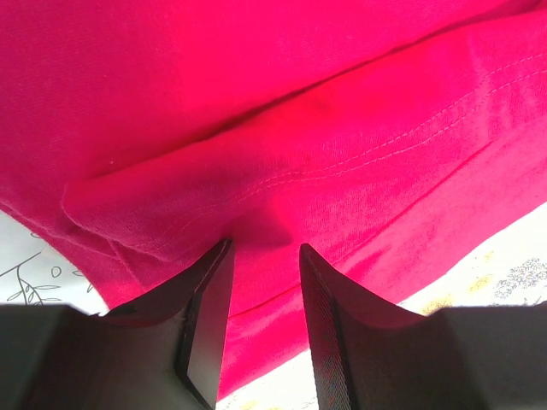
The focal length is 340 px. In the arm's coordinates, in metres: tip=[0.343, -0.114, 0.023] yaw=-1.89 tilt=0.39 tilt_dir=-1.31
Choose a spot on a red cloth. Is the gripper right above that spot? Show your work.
Red cloth: at (371, 131)
Going straight down, the gripper lands at: (263, 248)
Gap right in the image ≈ 0.028 m
Gap up in the image ≈ 0.061 m
Image right, in the arm's axes = (cos(yaw), sin(yaw)) = (cos(-1.89), sin(-1.89)) = (-0.314, -0.949)
Image up, in the arm's axes = (-sin(yaw), cos(yaw)) = (0.949, -0.314)
Move = gap right * image right + gap up * image up = 0.028 * (-0.314, -0.949) + 0.061 * (0.949, -0.314) = (0.049, -0.046) m
Goal = tip + move = (0.343, -0.114) + (0.049, -0.046) = (0.392, -0.160) m
Distance to move = sqrt(0.049^2 + (-0.046)^2) = 0.067 m
Lined up (within 0.02 m)? 0.067 >= 0.02, so no
